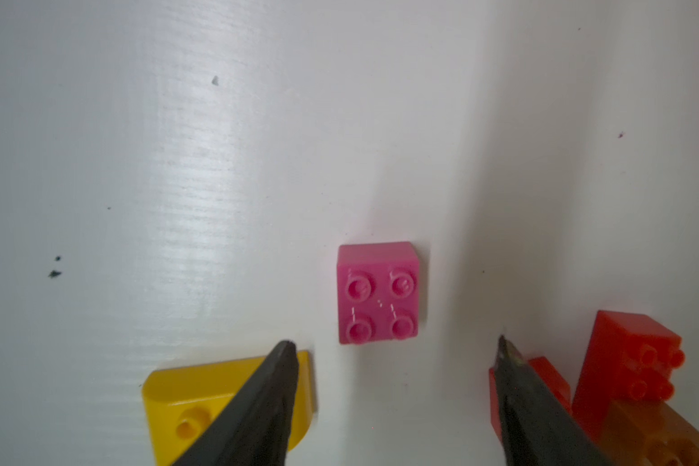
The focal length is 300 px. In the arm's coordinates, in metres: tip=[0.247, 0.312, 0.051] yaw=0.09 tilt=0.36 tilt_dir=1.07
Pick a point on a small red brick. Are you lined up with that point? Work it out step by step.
Small red brick: at (631, 361)
Spot straight below the gripper: (383, 328)
Offset right in the picture ≈ 0.116 m
Offset up in the picture ≈ -0.029 m
Picture right, in the arm's axes = (cos(yaw), sin(yaw)) = (cos(0.09), sin(0.09)) = (0.996, 0.090)
Picture up, in the arm's axes = (-sin(yaw), cos(yaw)) = (-0.090, 0.996)
Move = offset right × picture right + offset up × picture up = 0.116 × (0.996, 0.090) + (-0.029) × (-0.090, 0.996) = (0.118, -0.018) m
Goal = tip + move = (0.247, 0.312) + (0.118, -0.018) = (0.365, 0.294) m
Distance to move = √(0.118² + (-0.018)²) = 0.119 m
Lined up (within 0.02 m)? 0.119 ≥ 0.02, so no
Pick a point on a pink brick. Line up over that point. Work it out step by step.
Pink brick: at (378, 293)
Spot straight below the gripper: (383, 328)
Offset right in the picture ≈ -0.002 m
Offset up in the picture ≈ 0.013 m
Picture right, in the arm's axes = (cos(yaw), sin(yaw)) = (cos(0.09), sin(0.09)) = (0.996, 0.090)
Picture up, in the arm's axes = (-sin(yaw), cos(yaw)) = (-0.090, 0.996)
Move = offset right × picture right + offset up × picture up = -0.002 × (0.996, 0.090) + 0.013 × (-0.090, 0.996) = (-0.003, 0.013) m
Goal = tip + move = (0.247, 0.312) + (-0.003, 0.013) = (0.244, 0.325) m
Distance to move = √((-0.003)² + 0.013²) = 0.013 m
Already lined up (within 0.02 m)? 0.013 < 0.02, so yes
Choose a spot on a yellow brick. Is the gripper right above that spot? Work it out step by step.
Yellow brick: at (180, 403)
Spot straight below the gripper: (383, 328)
Offset right in the picture ≈ -0.074 m
Offset up in the picture ≈ -0.023 m
Picture right, in the arm's axes = (cos(yaw), sin(yaw)) = (cos(0.09), sin(0.09)) = (0.996, 0.090)
Picture up, in the arm's axes = (-sin(yaw), cos(yaw)) = (-0.090, 0.996)
Move = offset right × picture right + offset up × picture up = -0.074 × (0.996, 0.090) + (-0.023) × (-0.090, 0.996) = (-0.072, -0.030) m
Goal = tip + move = (0.247, 0.312) + (-0.072, -0.030) = (0.175, 0.282) m
Distance to move = √((-0.072)² + (-0.030)²) = 0.078 m
Lined up (within 0.02 m)? 0.078 ≥ 0.02, so no
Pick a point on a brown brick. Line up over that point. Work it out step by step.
Brown brick: at (649, 436)
Spot straight below the gripper: (383, 328)
Offset right in the picture ≈ 0.110 m
Offset up in the picture ≈ -0.049 m
Picture right, in the arm's axes = (cos(yaw), sin(yaw)) = (cos(0.09), sin(0.09)) = (0.996, 0.090)
Picture up, in the arm's axes = (-sin(yaw), cos(yaw)) = (-0.090, 0.996)
Move = offset right × picture right + offset up × picture up = 0.110 × (0.996, 0.090) + (-0.049) × (-0.090, 0.996) = (0.114, -0.039) m
Goal = tip + move = (0.247, 0.312) + (0.114, -0.039) = (0.361, 0.273) m
Distance to move = √(0.114² + (-0.039)²) = 0.120 m
Already lined up (within 0.02 m)? 0.120 ≥ 0.02, so no
